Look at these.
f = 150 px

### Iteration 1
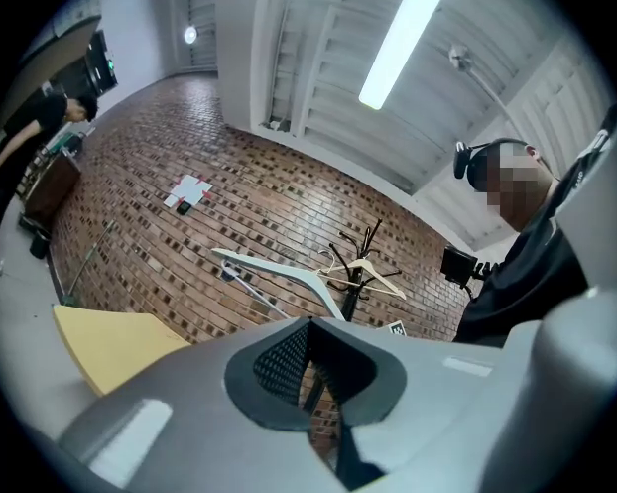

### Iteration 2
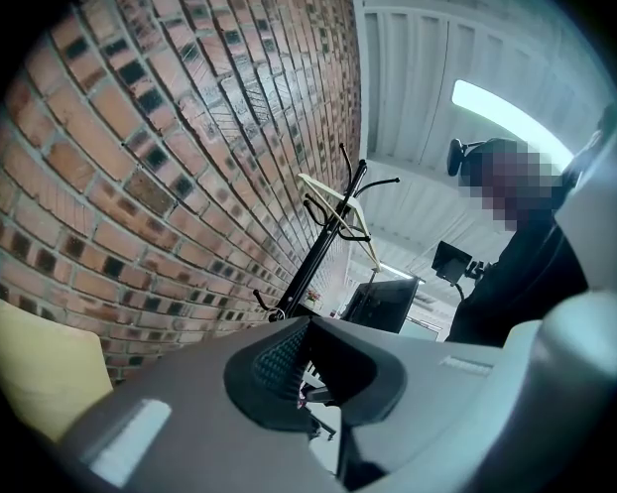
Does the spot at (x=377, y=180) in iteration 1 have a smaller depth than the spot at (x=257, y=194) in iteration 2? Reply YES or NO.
NO

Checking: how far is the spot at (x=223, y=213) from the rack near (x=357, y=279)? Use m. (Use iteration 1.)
0.923 meters

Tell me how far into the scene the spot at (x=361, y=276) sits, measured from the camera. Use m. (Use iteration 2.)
4.449 meters

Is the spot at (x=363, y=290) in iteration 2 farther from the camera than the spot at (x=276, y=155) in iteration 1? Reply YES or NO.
YES

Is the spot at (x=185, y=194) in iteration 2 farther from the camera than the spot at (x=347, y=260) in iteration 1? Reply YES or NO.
NO

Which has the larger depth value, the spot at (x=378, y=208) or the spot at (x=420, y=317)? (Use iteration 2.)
The spot at (x=420, y=317)

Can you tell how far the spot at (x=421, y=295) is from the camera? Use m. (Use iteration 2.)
3.450 meters

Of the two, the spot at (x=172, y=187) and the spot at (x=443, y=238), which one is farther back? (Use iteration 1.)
The spot at (x=443, y=238)

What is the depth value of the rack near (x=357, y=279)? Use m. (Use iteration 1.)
0.685 meters

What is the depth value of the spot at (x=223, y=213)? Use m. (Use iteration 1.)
0.921 meters

